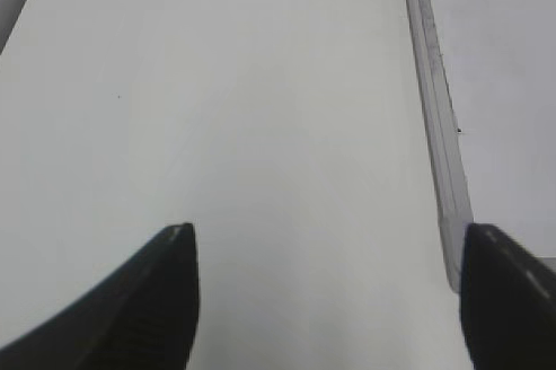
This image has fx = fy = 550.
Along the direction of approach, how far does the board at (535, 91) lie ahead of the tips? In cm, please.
Close to 32 centimetres.
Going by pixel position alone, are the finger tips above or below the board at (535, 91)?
In the image, the finger tips are below the board at (535, 91).
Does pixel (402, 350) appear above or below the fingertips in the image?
Pixel (402, 350) appears below the fingertips in the image.
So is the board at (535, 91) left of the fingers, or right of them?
The board at (535, 91)? right.
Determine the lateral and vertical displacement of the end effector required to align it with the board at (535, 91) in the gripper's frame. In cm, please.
Shift 17 centimetres right and 6 centimetres down.
